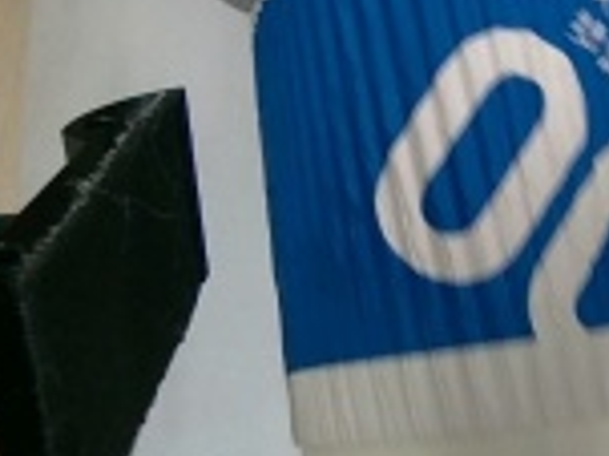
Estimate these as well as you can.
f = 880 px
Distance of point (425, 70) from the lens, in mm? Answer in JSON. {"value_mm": 104}
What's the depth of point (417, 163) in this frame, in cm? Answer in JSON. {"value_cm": 10.4}
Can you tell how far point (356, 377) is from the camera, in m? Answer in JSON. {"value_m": 0.109}
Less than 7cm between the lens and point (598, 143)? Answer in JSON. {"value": false}
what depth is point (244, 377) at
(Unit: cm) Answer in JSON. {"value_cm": 24.2}
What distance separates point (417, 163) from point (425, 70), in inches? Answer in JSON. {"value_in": 0.4}
